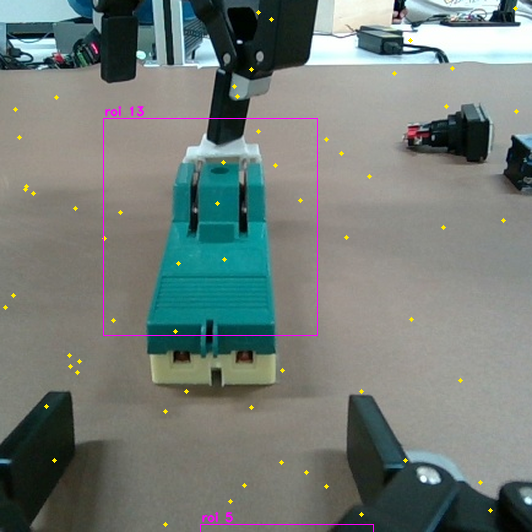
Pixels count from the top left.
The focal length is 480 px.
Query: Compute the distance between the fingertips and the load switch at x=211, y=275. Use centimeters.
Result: Distance is 5.2 centimeters.
